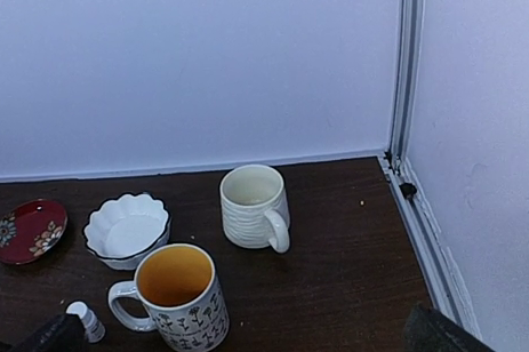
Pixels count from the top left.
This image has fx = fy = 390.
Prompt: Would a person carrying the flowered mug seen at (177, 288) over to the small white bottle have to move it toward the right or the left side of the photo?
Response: left

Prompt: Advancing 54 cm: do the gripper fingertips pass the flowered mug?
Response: yes

